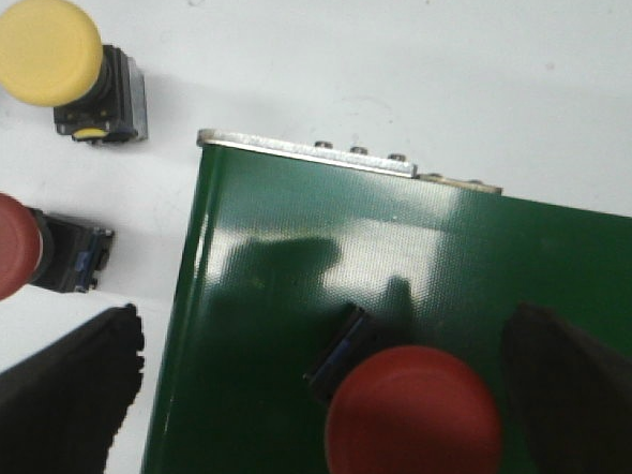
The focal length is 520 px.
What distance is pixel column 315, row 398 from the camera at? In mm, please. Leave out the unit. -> 186
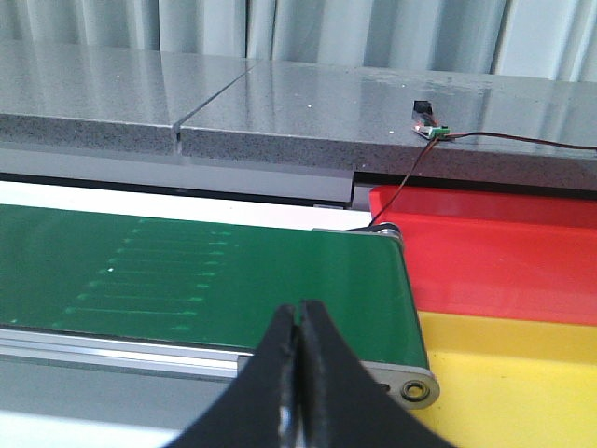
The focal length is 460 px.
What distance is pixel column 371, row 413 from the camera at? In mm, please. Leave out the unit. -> 68
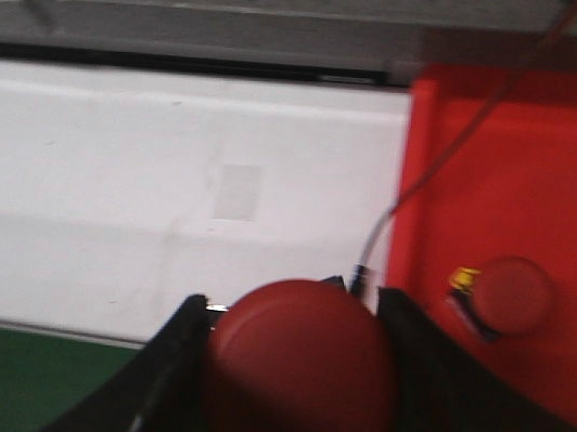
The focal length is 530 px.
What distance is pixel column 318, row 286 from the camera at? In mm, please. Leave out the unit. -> 103
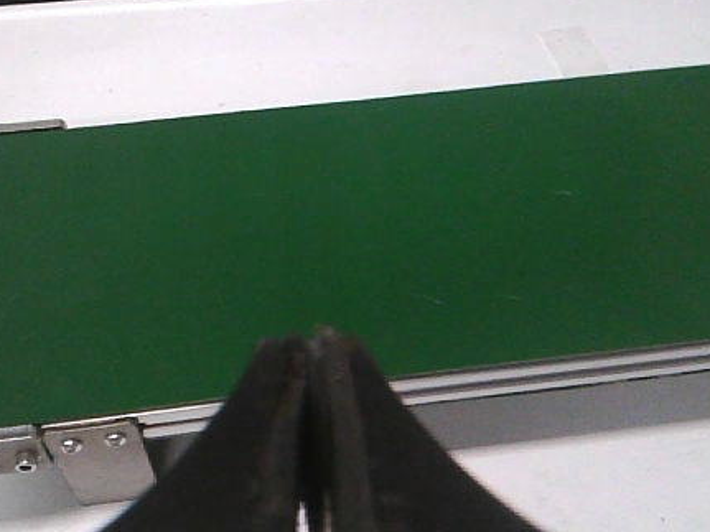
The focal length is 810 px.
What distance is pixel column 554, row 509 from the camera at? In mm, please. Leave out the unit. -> 350
